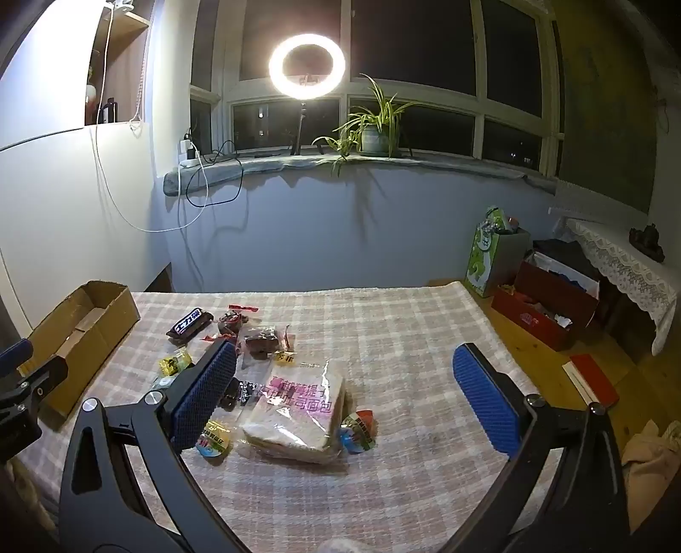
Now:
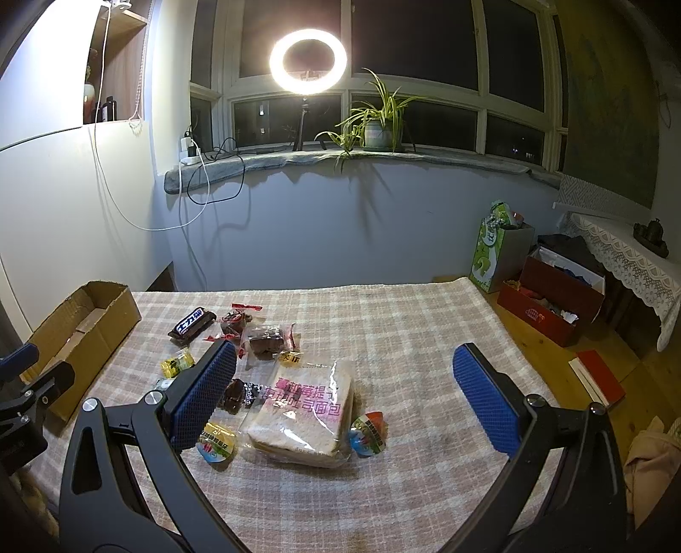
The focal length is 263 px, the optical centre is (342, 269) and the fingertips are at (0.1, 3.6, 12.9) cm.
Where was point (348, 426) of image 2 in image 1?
[339, 424]
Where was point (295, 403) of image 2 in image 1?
[288, 401]
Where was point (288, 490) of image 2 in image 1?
[281, 484]
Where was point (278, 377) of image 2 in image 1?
[272, 375]
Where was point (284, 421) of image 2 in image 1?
[278, 417]
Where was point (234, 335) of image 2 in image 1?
[231, 335]
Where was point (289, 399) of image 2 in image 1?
[283, 397]
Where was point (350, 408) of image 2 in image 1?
[341, 406]
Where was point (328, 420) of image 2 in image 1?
[320, 417]
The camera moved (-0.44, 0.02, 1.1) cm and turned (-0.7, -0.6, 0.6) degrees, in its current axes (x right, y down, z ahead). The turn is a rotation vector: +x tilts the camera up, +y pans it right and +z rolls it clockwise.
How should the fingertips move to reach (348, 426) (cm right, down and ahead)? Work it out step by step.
In image 1: (339, 424)
Lens distortion: too large to triangulate
Depth: about 20.7 cm
Right of the camera: about 0.6 cm
Down from the camera: about 14.3 cm
Offset = (right, down, depth) - fingertips = (0.6, 14.3, 20.7) - (0.1, 3.6, 12.9) = (0.5, 10.7, 7.8) cm
Between the fingers? no
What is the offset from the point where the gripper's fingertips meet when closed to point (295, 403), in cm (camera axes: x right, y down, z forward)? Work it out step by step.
In image 1: (288, 401)
Lens distortion: too large to triangulate
Depth: about 21.8 cm
Right of the camera: about -4.4 cm
Down from the camera: about 12.5 cm
Offset = (right, down, depth) - fingertips = (-4.4, 12.5, 21.8) - (0.1, 3.6, 12.9) = (-4.5, 8.9, 8.9) cm
Between the fingers? no
